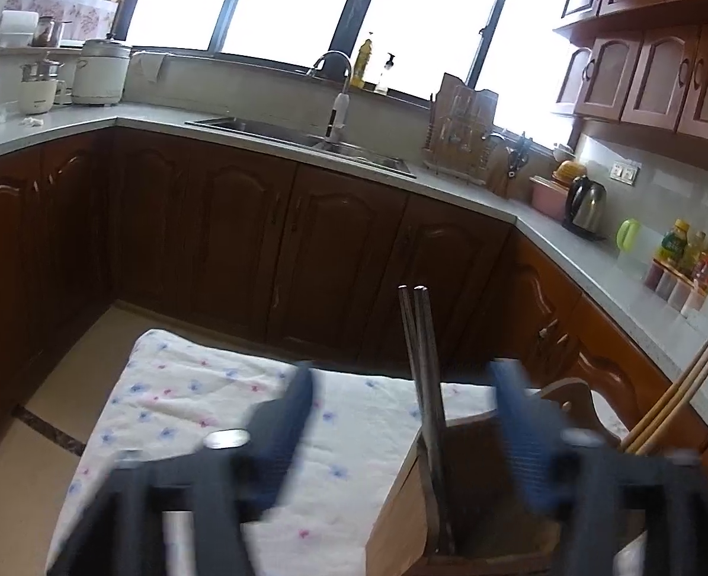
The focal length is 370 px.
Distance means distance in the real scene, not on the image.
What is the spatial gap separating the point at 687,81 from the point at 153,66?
2197 mm

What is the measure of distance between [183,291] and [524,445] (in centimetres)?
141.5

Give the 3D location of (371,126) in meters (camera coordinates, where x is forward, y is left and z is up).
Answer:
(1.543, -0.065, 0.722)

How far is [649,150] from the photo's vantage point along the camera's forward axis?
1.033 metres

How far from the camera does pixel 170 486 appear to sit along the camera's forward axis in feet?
0.217

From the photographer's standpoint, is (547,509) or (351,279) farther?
(351,279)

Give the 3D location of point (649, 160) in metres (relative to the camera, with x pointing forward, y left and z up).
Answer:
(1.049, -1.153, 0.505)

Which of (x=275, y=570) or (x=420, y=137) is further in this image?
(x=420, y=137)

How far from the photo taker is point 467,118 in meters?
1.415

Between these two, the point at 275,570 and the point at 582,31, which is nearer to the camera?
the point at 275,570

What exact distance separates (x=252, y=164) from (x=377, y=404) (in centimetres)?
95.8

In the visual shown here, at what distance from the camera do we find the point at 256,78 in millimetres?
1472

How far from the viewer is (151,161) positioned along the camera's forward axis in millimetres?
1096

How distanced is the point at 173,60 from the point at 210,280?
1148mm

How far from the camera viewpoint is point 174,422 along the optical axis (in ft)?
0.886

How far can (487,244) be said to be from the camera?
1.174 m

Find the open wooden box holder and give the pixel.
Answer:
[458, 538]

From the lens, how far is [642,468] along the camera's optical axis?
5.8 centimetres
